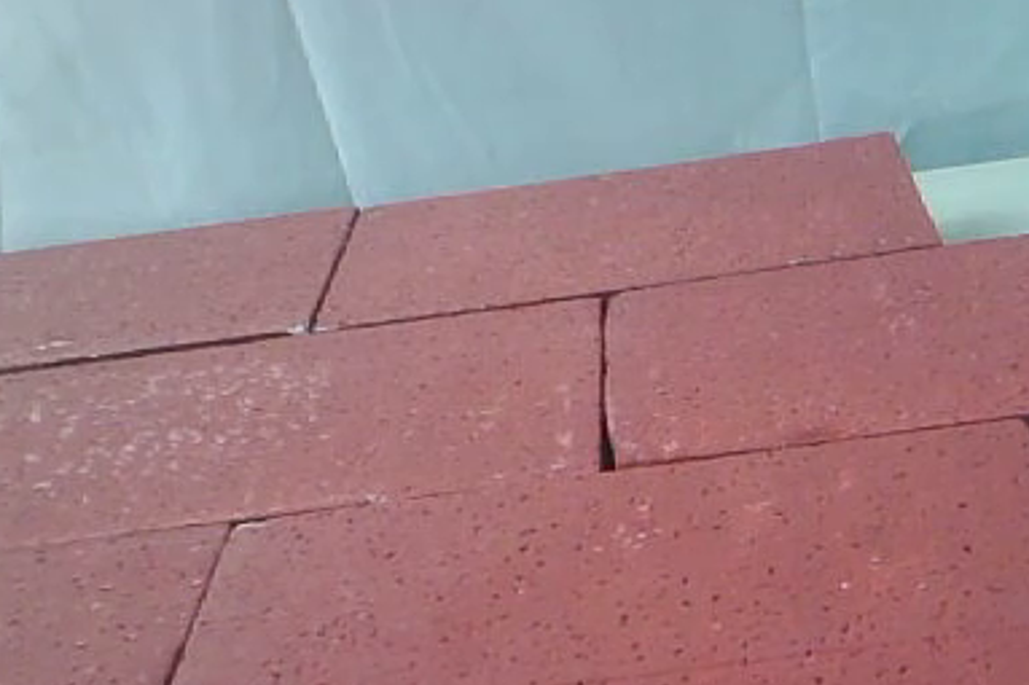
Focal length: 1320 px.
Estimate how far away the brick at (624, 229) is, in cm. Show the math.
Real span ~ 23.3 cm
Edges: (340, 270), (915, 188)
Span in pixels = sqrt((915 - 340)**2 + (270 - 188)**2) = 581 px
Distance from the camera = focal length * real span / span in pixels = 1320 * 23.3 / 581 = 52.9 cm
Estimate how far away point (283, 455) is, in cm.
43.0
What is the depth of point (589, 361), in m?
0.451
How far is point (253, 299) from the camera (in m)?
0.527
